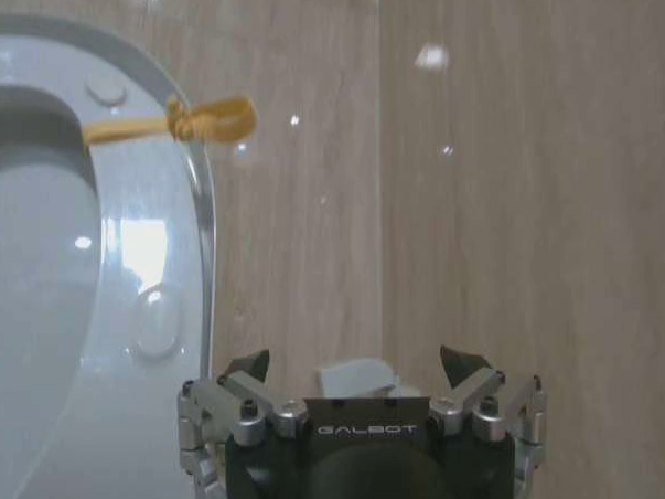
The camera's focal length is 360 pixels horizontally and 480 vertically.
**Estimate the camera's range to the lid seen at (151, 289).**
approx. 27.9 cm

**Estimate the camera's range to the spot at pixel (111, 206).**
approx. 30.7 cm

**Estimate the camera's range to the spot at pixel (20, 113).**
approx. 35.7 cm

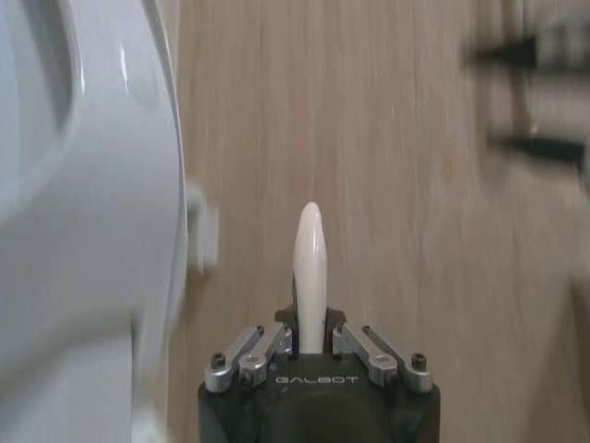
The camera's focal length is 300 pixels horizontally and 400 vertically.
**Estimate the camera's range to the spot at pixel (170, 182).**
approx. 26.8 cm

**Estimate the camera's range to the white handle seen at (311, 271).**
approx. 18.1 cm

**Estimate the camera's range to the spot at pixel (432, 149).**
approx. 37.9 cm

